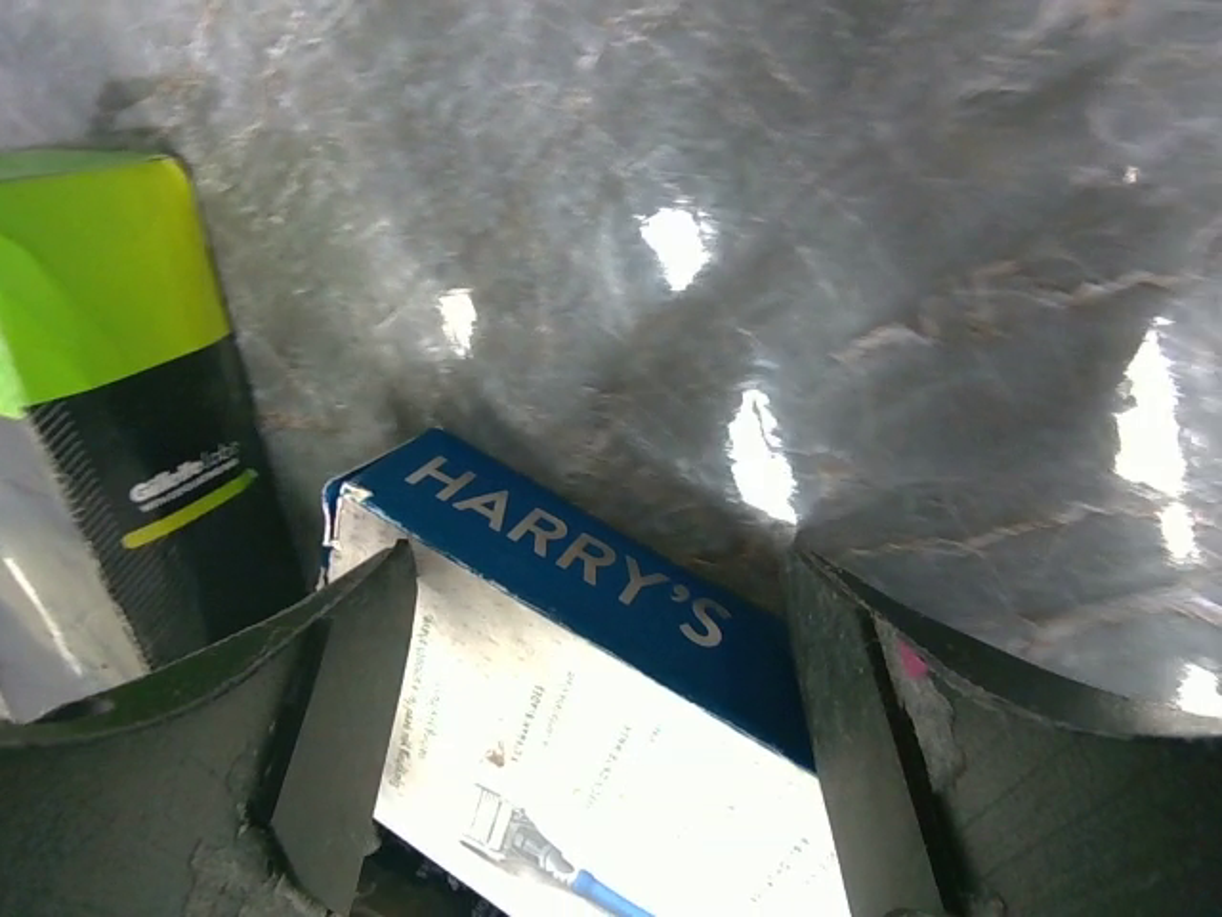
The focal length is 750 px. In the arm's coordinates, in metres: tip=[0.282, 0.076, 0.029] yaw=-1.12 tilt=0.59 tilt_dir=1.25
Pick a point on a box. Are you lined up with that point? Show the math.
Box: at (600, 755)
Spot straight below the gripper: (597, 564)
Error right in the image ≈ 0.007 m
Error up in the image ≈ -0.037 m
Image right, in the arm's axes = (cos(yaw), sin(yaw)) = (cos(-1.12), sin(-1.12)) = (0.436, -0.900)
Image up, in the arm's axes = (-sin(yaw), cos(yaw)) = (0.900, 0.436)
Move = error right × image right + error up × image up = 0.007 × (0.436, -0.900) + (-0.037) × (0.900, 0.436) = (-0.030, -0.022) m
Target = tip + move = (0.282, 0.076) + (-0.030, -0.022) = (0.252, 0.054) m
Length of the move = √((-0.030)² + (-0.022)²) = 0.037 m
Lined up (within 0.02 m)? 0.037 ≥ 0.02, so no
